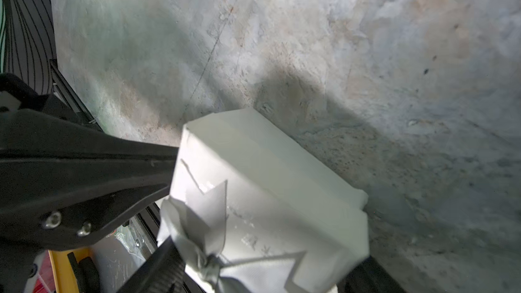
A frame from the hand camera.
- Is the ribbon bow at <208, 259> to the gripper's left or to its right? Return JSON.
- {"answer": "left"}
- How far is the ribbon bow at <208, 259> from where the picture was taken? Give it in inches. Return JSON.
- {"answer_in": 3.3}
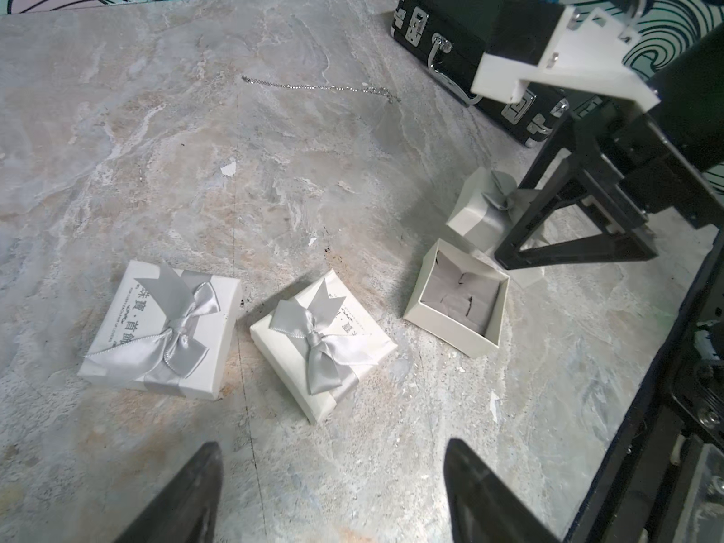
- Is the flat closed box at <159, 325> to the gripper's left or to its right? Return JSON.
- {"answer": "left"}
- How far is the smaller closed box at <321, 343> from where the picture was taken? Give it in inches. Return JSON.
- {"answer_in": 7.9}
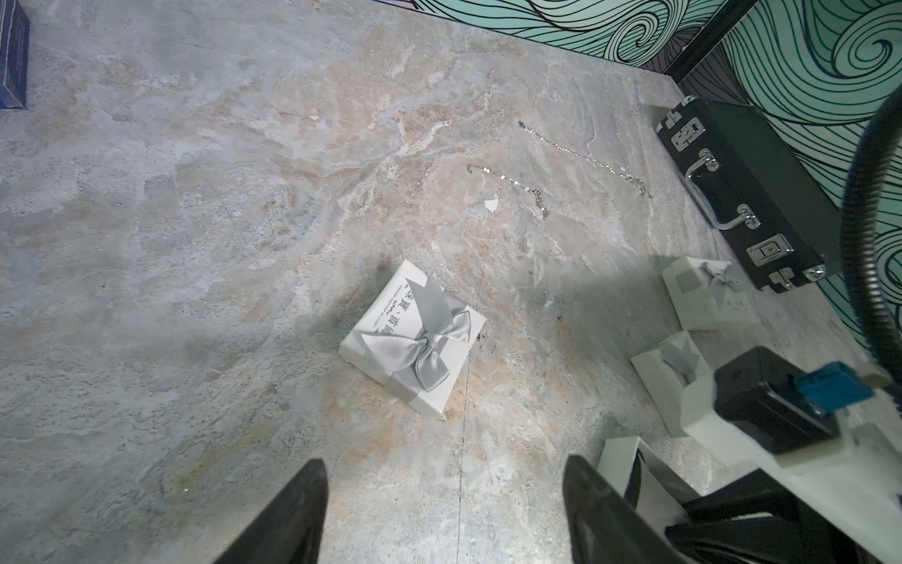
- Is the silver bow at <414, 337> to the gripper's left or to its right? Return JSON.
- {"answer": "left"}
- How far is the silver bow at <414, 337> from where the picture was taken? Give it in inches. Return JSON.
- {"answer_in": 8.1}
